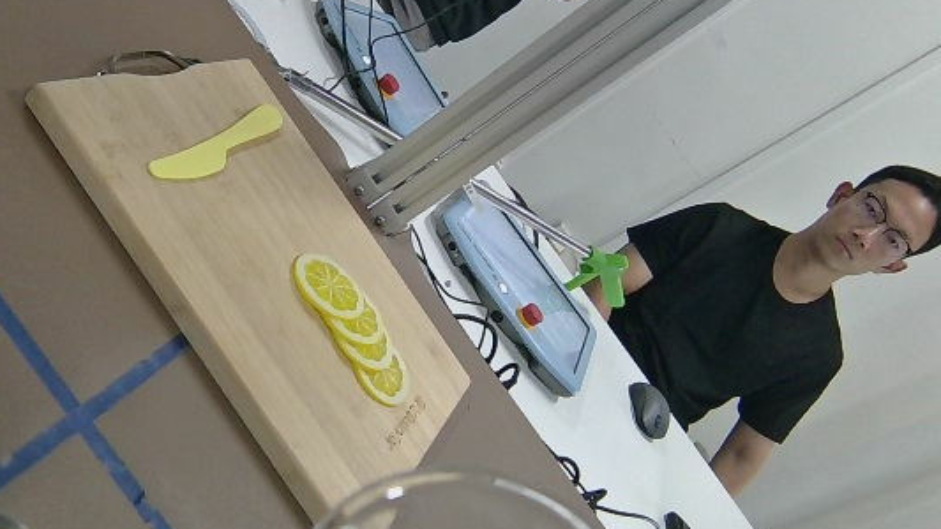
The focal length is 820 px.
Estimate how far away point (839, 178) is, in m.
2.336
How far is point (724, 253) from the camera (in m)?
1.721
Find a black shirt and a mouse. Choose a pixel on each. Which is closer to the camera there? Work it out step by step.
Black shirt: at (712, 332), depth ~ 171.0 cm
Mouse: at (648, 402), depth ~ 129.0 cm
Comparison: 129.0 < 171.0
Closer to the camera: mouse
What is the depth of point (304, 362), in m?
0.521
